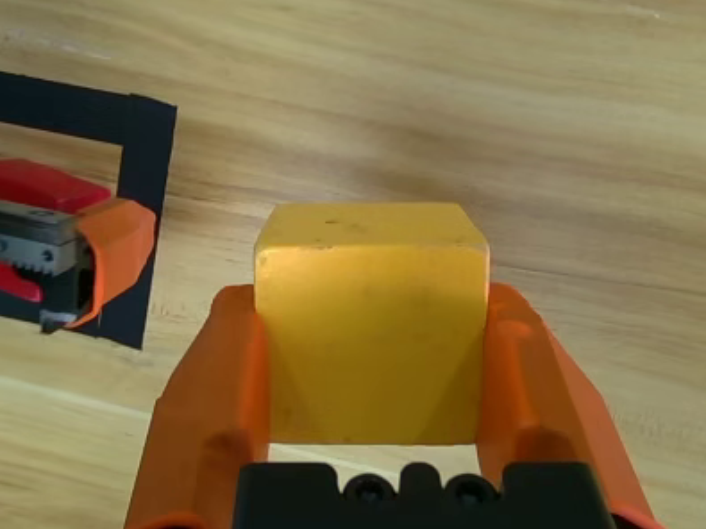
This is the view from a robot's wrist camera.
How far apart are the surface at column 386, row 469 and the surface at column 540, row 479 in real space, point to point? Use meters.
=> approximately 0.221 m
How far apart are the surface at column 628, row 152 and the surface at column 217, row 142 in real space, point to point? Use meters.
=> approximately 0.154 m
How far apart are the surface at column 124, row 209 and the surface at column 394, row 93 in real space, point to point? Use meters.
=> approximately 0.107 m
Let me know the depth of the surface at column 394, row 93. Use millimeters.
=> approximately 262 mm
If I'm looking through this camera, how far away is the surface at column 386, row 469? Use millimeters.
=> approximately 292 mm
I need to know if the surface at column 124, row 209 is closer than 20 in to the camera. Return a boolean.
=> true
